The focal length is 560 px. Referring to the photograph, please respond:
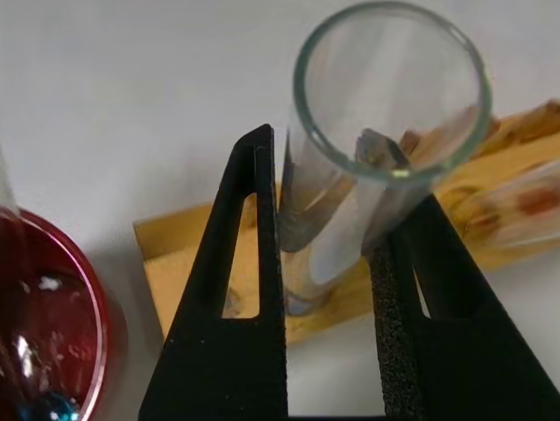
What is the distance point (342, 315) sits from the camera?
0.164m

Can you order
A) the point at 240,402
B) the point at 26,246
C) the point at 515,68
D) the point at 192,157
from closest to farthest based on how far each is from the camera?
the point at 240,402 → the point at 26,246 → the point at 192,157 → the point at 515,68

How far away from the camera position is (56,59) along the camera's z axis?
266 mm

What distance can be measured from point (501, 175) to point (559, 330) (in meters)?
0.123

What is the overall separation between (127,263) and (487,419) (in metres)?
0.200

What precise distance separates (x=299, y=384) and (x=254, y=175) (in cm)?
15.5

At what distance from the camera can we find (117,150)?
259 mm

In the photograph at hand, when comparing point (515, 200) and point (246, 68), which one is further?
point (246, 68)

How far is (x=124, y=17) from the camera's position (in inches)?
10.90

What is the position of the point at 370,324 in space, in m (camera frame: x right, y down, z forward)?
(0.040, 0.050, 0.256)

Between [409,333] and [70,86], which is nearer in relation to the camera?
[409,333]

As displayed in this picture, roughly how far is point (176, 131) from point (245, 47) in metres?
0.058

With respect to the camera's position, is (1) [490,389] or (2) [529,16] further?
(2) [529,16]

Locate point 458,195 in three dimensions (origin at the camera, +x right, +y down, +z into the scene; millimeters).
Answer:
(57, -5, 181)

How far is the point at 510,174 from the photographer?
0.185 meters

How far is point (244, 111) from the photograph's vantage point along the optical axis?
0.897 feet

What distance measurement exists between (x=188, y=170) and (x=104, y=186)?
0.128 ft

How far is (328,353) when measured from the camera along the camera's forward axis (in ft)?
0.821

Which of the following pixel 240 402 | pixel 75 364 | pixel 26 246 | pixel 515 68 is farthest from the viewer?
pixel 515 68

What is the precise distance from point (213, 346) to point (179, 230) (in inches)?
6.30

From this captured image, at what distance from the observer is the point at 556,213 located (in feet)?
0.608

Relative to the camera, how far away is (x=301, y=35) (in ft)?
0.948

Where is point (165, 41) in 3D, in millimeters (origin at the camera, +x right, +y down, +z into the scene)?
(-58, -86, 277)
